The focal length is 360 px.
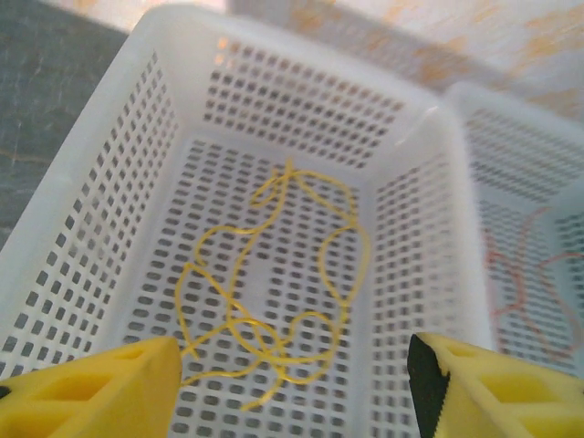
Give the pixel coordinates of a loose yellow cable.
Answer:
(275, 275)

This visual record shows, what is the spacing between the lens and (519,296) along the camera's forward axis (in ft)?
1.239

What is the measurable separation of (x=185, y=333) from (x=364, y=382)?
0.463 ft

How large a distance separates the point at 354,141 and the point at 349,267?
0.118 m

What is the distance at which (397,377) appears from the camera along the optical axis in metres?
0.254

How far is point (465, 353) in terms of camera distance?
0.078 metres

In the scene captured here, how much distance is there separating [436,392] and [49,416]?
0.241 ft

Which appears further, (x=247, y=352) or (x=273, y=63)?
(x=273, y=63)

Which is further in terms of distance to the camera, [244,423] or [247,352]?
[247,352]

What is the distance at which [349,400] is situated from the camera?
0.273 meters

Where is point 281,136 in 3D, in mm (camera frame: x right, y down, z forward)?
(-6, -79, 341)

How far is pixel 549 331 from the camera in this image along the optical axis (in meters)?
0.371

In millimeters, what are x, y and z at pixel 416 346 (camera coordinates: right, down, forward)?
(31, 31, 87)

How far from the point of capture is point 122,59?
0.742 ft

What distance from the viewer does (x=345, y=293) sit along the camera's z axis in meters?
0.310

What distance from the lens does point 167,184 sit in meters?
0.302

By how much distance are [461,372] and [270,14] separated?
0.357 metres

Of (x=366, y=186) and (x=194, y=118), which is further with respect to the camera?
(x=366, y=186)
